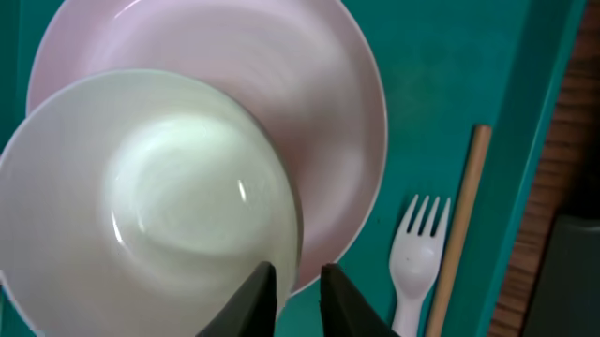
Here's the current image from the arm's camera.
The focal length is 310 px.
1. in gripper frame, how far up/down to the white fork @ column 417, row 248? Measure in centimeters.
The TCP, moving up or down in the tool frame to center on the white fork @ column 417, row 248, needs to go 3.1 cm down.
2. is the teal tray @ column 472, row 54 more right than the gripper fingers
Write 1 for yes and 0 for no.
1
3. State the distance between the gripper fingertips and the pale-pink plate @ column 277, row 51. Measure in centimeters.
The fingertips are 11.2 cm from the pale-pink plate @ column 277, row 51.
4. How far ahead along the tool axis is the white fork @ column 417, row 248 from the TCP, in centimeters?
About 5.3 cm along the axis.
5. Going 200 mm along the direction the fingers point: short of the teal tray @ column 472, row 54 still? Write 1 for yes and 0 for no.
0
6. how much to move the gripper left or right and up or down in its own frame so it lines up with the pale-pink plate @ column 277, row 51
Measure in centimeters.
To line the gripper up with the pale-pink plate @ column 277, row 51 in its own frame, it should move 1.0 cm left and 6.1 cm up.
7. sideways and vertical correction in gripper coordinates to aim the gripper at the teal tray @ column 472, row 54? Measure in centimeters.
The alignment correction needed for the teal tray @ column 472, row 54 in the gripper's frame is 8.5 cm right and 6.0 cm up.
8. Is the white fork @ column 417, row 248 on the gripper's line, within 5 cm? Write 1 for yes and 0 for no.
0
